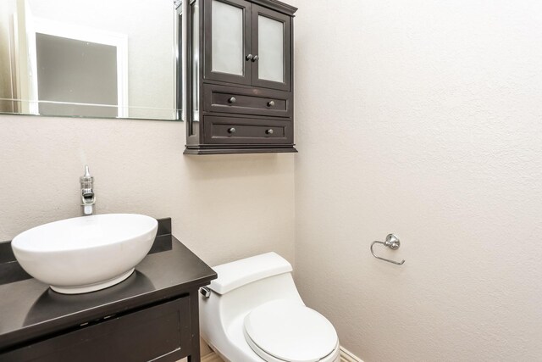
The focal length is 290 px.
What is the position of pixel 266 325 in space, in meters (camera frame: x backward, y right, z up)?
(-1.22, -0.02, -0.60)

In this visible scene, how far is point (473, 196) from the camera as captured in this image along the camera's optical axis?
1.05 metres

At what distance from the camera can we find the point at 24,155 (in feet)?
3.50

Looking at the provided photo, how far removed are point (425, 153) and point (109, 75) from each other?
4.42ft

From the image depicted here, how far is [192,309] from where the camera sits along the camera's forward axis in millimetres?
930

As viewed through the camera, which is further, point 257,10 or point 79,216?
point 257,10

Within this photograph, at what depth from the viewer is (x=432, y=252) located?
1183 mm

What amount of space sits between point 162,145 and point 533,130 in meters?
1.39

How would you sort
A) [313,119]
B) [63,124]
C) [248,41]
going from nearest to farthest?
[63,124] → [248,41] → [313,119]

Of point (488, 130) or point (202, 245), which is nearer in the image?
point (488, 130)

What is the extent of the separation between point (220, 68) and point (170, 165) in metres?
0.51

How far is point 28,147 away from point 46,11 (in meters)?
0.52

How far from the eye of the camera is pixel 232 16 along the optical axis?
1.36m

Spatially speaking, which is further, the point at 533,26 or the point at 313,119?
the point at 313,119

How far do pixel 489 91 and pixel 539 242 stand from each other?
51 centimetres

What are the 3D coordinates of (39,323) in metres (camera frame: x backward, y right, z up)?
(-0.70, -0.55, -0.34)

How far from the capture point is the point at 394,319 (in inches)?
52.4

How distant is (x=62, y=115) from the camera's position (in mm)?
1124

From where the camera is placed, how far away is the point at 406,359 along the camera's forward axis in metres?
1.29

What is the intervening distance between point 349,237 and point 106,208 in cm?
115

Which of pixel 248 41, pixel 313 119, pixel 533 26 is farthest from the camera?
pixel 313 119

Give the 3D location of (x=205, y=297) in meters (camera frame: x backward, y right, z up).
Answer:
(-1.38, -0.31, -0.55)

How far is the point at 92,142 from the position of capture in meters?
1.18
